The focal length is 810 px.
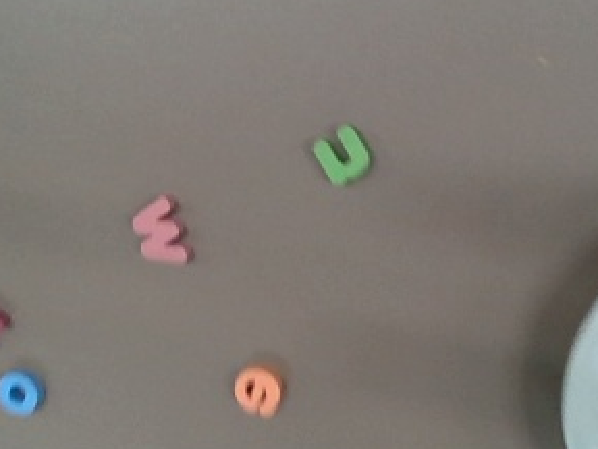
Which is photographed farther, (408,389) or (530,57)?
(408,389)

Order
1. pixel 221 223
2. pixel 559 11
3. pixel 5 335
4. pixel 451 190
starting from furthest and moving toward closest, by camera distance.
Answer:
pixel 5 335
pixel 221 223
pixel 451 190
pixel 559 11

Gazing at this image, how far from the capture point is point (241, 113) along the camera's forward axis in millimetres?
408

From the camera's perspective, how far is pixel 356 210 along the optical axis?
1.347 feet

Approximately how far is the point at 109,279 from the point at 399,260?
16.0 cm

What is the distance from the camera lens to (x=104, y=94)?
418mm

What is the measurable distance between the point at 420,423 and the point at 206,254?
147 millimetres

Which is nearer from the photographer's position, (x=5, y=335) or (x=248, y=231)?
(x=248, y=231)

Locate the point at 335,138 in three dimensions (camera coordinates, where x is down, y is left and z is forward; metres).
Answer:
(-0.043, -0.018, 0.403)

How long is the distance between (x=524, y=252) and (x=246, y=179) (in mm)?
146

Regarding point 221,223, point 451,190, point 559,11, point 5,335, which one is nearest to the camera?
point 559,11

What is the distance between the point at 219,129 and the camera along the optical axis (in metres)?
0.413

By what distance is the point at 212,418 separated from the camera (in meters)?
0.457

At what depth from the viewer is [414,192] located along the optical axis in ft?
1.320

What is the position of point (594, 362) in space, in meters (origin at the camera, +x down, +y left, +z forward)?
(0.068, -0.147, 0.395)

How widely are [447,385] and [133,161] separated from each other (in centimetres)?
20.4

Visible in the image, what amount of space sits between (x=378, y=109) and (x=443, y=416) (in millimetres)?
168

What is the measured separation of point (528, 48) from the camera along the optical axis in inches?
14.75

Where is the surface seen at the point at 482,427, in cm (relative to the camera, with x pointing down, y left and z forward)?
(10.8, -9.8, 42.8)

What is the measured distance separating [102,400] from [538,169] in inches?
10.78

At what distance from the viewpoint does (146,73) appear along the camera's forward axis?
1.351 ft

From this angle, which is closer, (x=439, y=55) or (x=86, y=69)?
(x=439, y=55)

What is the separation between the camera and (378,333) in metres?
0.425
